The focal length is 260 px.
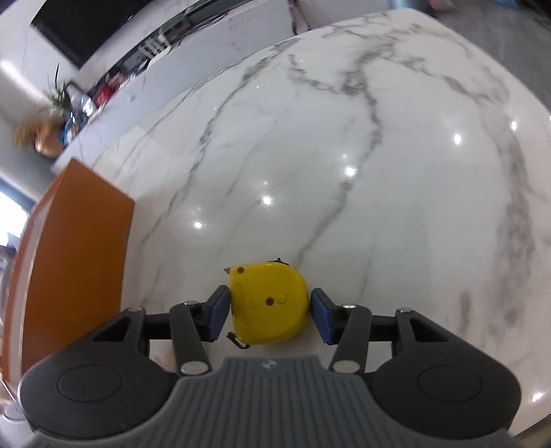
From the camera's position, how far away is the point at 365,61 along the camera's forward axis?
0.254 m

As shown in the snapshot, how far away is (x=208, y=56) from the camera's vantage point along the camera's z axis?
1299 mm

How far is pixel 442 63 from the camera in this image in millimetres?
203

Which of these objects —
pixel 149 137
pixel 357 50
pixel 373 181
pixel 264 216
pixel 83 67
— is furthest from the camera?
pixel 83 67

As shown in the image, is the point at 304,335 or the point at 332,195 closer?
the point at 304,335

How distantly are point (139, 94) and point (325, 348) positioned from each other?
6.255 ft

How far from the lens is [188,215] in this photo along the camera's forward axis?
0.260m

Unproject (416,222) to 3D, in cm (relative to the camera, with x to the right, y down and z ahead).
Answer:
(9.9, -0.6, 15.7)

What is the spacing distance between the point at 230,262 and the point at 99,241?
0.173 metres

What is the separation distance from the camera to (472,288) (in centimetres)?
12.1

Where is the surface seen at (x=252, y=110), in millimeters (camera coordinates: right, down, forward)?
(-24, -152, 297)

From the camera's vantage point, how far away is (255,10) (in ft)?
3.486

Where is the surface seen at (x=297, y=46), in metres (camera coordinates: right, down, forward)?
(0.042, -0.300, 0.338)

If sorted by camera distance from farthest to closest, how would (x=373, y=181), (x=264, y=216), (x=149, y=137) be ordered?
(x=149, y=137) > (x=264, y=216) > (x=373, y=181)

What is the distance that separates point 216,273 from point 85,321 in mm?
156

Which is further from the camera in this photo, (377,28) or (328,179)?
(377,28)

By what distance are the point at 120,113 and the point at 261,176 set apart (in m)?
1.894

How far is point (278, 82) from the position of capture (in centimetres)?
30.5

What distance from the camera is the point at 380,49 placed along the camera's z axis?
0.256 meters

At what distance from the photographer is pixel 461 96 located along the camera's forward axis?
0.578 ft

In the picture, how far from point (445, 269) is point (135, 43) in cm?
206.9

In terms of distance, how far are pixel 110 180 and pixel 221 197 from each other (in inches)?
12.48

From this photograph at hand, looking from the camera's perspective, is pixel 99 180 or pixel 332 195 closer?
pixel 332 195
